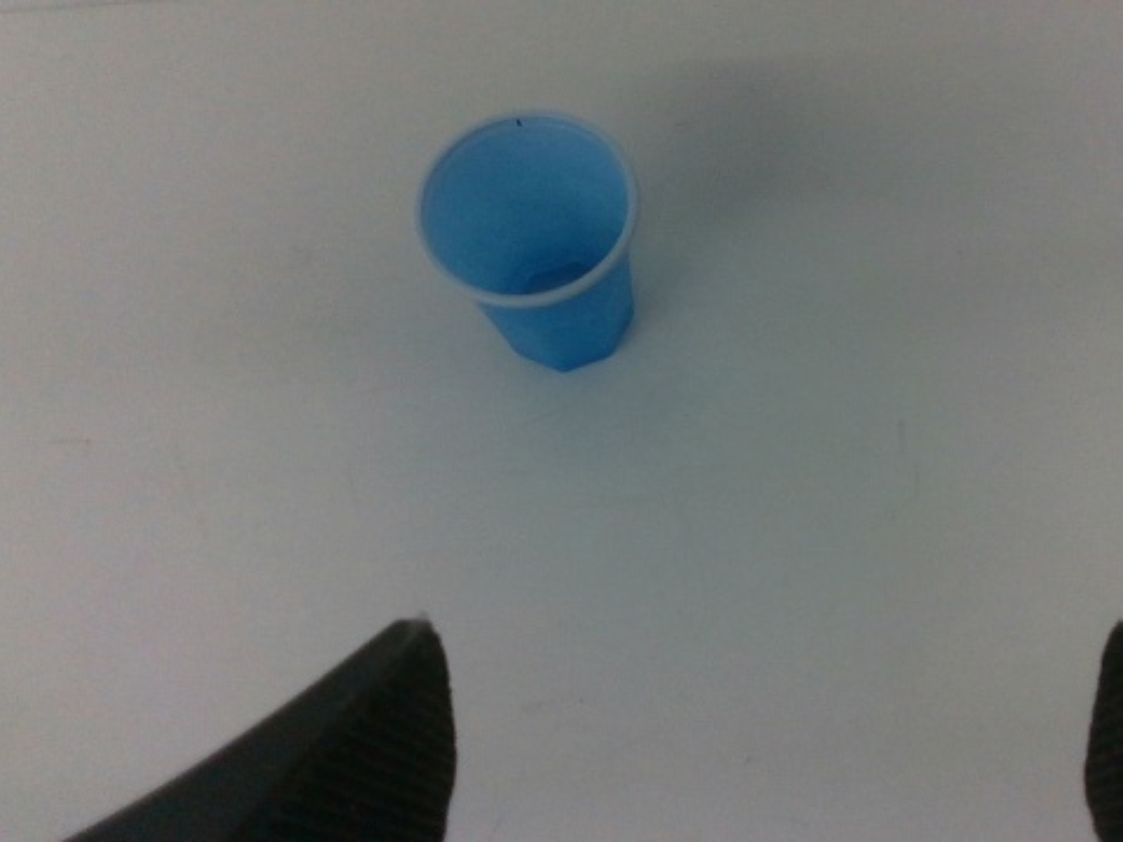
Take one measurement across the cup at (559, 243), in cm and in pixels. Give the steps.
Physical size ≈ 8.7 cm
Opposite edges: (463, 136), (631, 323)
Size in pixels = √((631 - 463)² + (323 - 136)²) = 251 px
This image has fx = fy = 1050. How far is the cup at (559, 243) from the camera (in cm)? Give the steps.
Depth = focal length · physical size / size in pixels = 1050 · 8.7 / 251 = 36.4 cm
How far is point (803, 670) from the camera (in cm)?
35.6
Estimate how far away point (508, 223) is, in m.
0.391
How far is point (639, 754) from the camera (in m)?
0.348
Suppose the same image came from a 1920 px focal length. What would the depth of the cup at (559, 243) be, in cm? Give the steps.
Depth = focal length · physical size / size in pixels = 1920 · 8.7 / 251 = 66.5 cm
